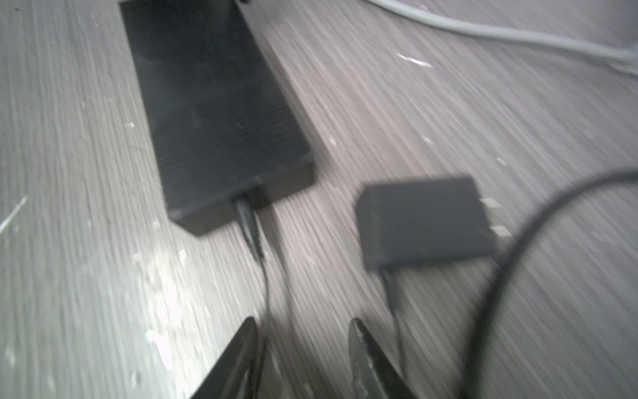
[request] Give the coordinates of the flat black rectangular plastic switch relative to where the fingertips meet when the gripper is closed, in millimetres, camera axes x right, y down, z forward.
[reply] (-44, -95, 16)
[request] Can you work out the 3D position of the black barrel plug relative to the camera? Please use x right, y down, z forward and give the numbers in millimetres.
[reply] (-25, 7, 96)
